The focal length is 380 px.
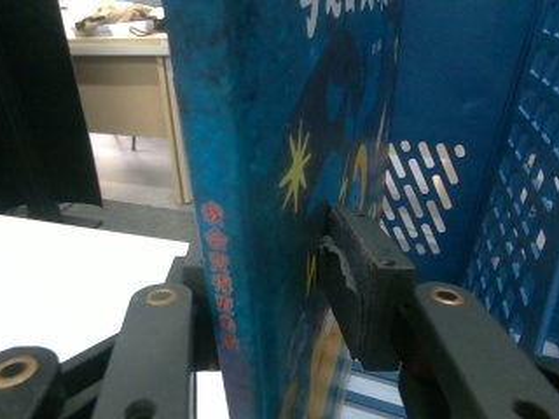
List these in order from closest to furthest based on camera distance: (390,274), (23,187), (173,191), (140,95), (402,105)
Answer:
1. (390,274)
2. (402,105)
3. (23,187)
4. (140,95)
5. (173,191)

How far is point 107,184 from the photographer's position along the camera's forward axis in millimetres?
1928

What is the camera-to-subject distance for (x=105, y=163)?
7.111ft

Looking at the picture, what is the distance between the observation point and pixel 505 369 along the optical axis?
0.185 feet

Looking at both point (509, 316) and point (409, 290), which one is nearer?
point (409, 290)

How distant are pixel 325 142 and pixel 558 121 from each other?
13.0 cm

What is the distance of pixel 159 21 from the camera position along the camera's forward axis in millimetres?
1602

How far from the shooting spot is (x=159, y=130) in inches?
62.98

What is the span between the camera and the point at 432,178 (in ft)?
0.85

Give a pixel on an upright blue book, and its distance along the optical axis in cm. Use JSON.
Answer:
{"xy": [287, 149], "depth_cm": 5.9}

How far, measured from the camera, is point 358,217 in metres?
0.09

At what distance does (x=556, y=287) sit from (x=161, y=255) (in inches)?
12.60

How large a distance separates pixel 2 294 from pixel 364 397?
1.033 ft

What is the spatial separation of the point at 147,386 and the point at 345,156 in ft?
0.29

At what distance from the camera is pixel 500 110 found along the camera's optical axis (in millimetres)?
230

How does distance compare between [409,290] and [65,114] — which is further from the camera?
[65,114]

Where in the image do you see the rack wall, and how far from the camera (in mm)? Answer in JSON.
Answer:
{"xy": [521, 175], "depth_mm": 196}

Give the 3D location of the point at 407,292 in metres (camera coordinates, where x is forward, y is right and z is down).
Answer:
(0.075, 0.024, 0.016)

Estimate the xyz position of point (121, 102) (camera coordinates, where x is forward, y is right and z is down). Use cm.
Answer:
(155.2, -67.1, -45.6)
